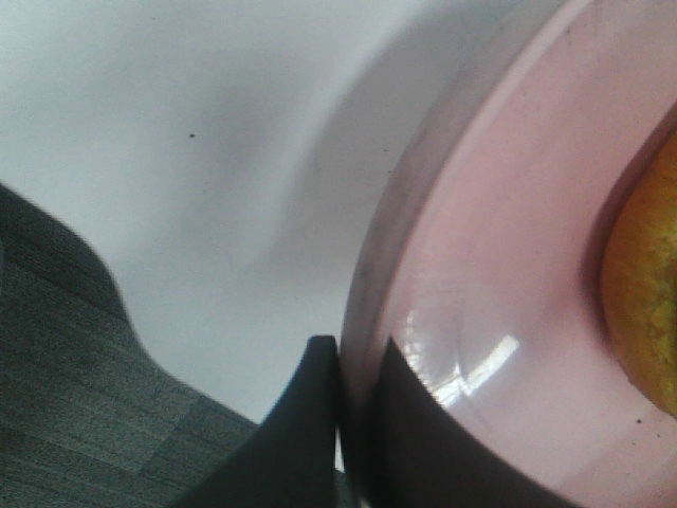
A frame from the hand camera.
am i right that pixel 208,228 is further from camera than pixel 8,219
No
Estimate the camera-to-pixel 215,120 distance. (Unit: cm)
Around 16.0 cm
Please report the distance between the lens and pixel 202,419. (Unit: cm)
Around 104.1 cm
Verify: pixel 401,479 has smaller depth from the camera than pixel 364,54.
Yes
